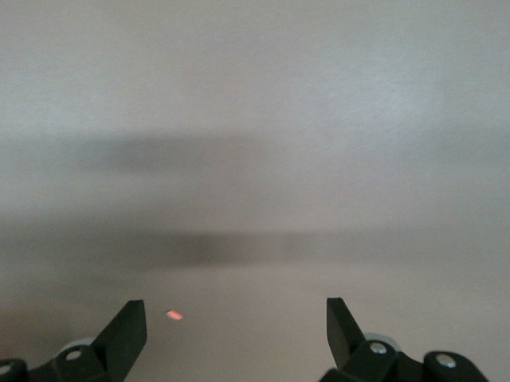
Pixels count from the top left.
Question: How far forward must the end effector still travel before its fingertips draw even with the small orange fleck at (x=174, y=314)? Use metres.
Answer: Approx. 0.117 metres.

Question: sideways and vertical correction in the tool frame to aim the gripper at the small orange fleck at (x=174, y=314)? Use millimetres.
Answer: Move the gripper 66 millimetres left and 69 millimetres down.

